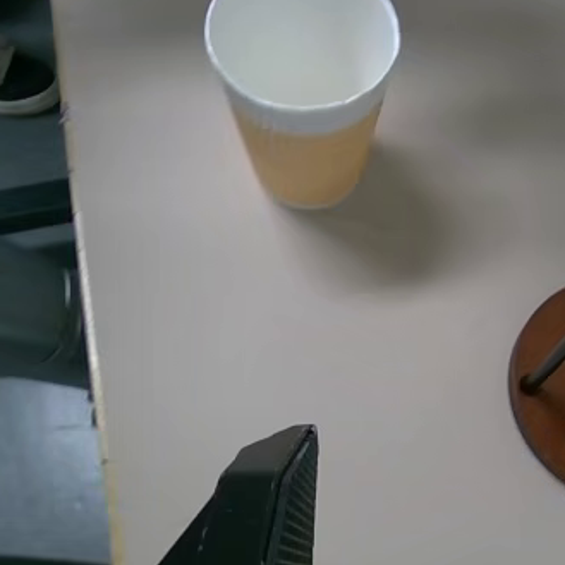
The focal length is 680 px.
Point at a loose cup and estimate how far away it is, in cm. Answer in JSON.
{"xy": [301, 78], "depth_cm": 30.2}
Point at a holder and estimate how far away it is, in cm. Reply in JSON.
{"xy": [548, 387], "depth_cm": 31.2}
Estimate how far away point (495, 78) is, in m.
0.36
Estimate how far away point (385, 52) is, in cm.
25.6
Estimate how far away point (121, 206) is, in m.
0.32
